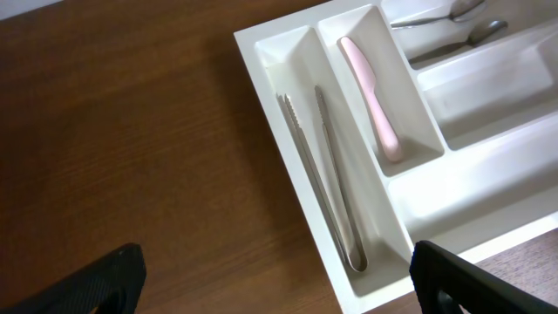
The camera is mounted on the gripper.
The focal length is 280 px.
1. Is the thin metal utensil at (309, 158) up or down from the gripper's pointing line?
Down.
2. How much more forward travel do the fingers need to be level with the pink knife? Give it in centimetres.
About 31.7 centimetres.
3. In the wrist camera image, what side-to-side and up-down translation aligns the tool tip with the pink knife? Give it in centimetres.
Right by 10.5 centimetres; up by 1.9 centimetres.
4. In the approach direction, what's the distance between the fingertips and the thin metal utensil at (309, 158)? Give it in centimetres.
About 24.9 centimetres.
